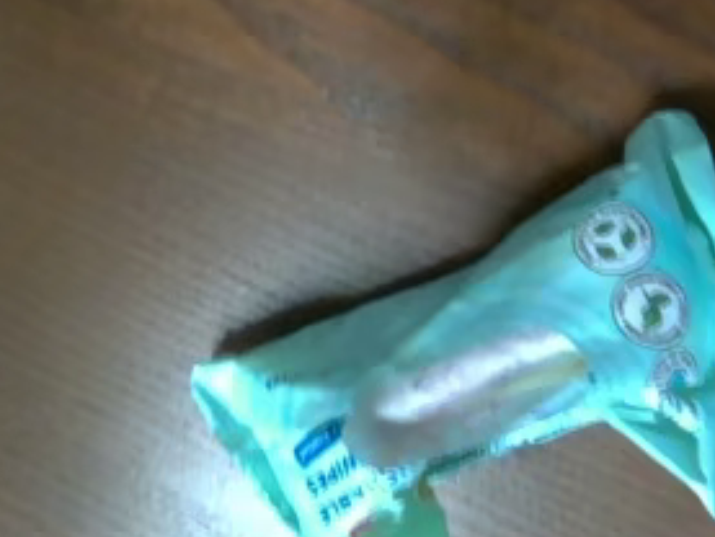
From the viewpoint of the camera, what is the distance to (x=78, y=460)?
0.226 meters

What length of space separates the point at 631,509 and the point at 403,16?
4.97 inches

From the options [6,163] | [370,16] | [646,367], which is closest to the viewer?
[646,367]

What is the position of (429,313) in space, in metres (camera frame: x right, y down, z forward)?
(0.015, 0.010, 0.175)

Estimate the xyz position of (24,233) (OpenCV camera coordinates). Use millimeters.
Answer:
(-89, -9, 218)

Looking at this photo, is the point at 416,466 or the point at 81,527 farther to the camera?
the point at 81,527

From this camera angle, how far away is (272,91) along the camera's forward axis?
0.656 ft

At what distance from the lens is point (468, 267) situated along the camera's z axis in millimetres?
197

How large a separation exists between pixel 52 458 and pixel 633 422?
15.6 centimetres

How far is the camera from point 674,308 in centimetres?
15.6

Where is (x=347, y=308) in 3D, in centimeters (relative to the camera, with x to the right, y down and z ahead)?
(-0.3, 1.0, 20.5)

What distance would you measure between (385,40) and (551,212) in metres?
0.056

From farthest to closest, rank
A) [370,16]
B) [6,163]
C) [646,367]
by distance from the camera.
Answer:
[6,163]
[370,16]
[646,367]

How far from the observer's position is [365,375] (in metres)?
0.173

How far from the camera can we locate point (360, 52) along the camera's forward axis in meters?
0.195

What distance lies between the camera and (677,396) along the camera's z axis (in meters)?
0.156

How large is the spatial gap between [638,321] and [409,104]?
73 millimetres

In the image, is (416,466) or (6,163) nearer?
(416,466)

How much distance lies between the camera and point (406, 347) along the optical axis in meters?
0.171

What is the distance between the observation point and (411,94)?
195 mm

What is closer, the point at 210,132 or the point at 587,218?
the point at 587,218

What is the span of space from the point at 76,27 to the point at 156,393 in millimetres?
95

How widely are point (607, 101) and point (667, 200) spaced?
33mm
